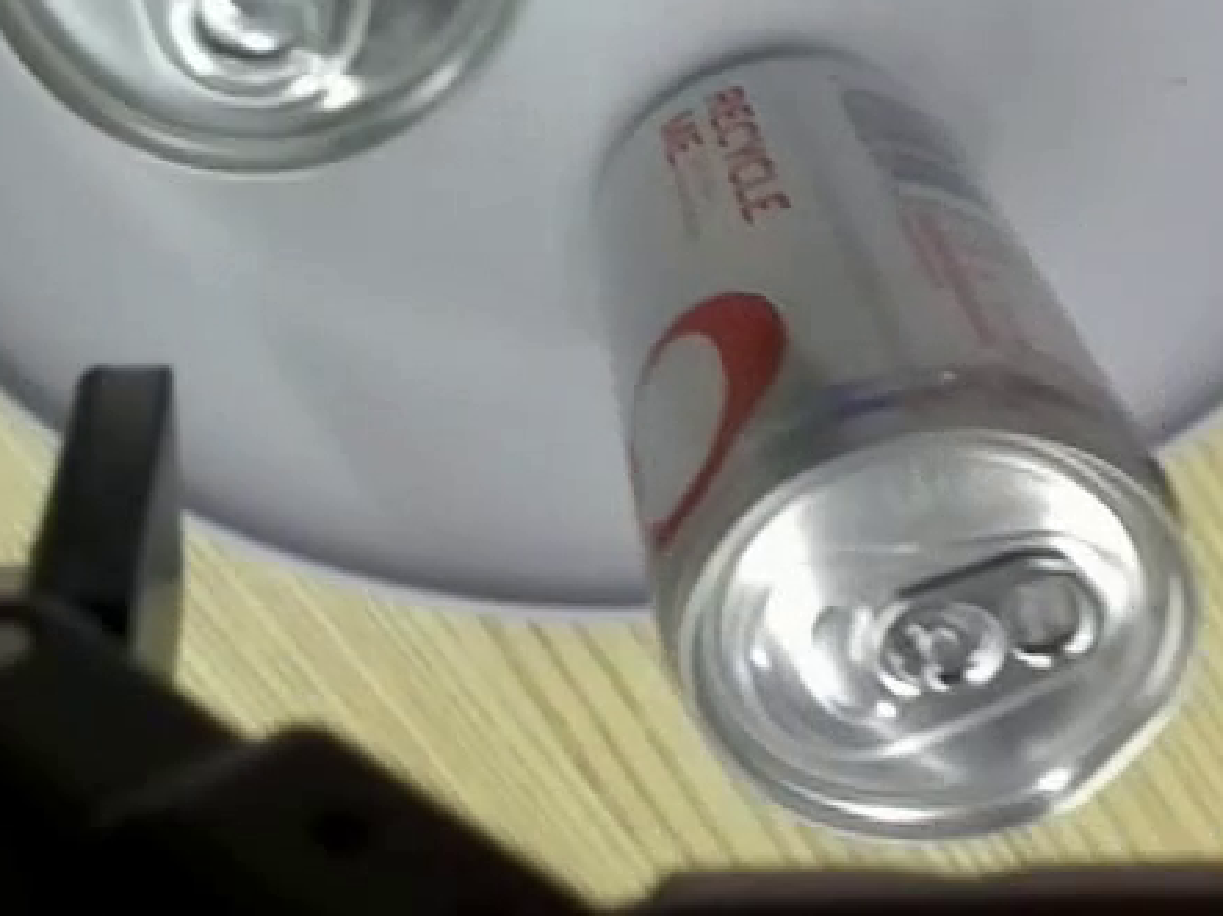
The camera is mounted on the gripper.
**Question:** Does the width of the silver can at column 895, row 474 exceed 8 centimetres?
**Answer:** no

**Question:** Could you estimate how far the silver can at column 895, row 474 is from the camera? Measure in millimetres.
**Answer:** 206 millimetres

